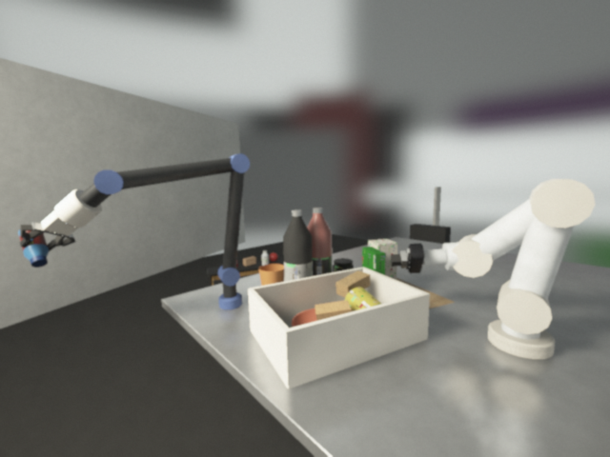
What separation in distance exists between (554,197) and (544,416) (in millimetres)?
402

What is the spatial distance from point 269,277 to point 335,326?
0.399 m

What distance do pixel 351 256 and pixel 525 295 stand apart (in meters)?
0.934

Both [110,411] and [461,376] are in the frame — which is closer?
[461,376]

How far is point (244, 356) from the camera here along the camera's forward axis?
68.9 centimetres

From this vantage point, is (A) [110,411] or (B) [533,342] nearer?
(B) [533,342]

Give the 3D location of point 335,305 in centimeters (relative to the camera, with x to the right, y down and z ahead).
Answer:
(7.6, 19.3, 74.5)

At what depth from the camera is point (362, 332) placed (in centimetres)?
64.2

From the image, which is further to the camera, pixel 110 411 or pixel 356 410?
pixel 110 411

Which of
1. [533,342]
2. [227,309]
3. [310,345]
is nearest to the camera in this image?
[310,345]

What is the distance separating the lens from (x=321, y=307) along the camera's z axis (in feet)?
2.448

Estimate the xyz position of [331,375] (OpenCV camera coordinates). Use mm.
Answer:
(54, 306, 615)

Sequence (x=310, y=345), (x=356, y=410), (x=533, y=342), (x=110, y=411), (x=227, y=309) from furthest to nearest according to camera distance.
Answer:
(x=110, y=411) > (x=227, y=309) > (x=533, y=342) > (x=310, y=345) > (x=356, y=410)

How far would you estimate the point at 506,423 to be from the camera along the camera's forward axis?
48.7cm

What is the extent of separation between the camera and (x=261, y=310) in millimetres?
691

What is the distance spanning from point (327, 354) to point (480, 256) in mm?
472

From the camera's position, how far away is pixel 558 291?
1022 mm

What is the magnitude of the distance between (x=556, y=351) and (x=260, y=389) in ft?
2.202

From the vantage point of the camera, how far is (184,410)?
1.741 meters

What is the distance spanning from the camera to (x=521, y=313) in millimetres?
653

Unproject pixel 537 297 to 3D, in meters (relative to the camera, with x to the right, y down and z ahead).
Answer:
(0.497, 0.148, 0.633)

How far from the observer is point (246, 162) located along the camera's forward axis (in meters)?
0.901

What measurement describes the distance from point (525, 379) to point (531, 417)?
0.365 ft
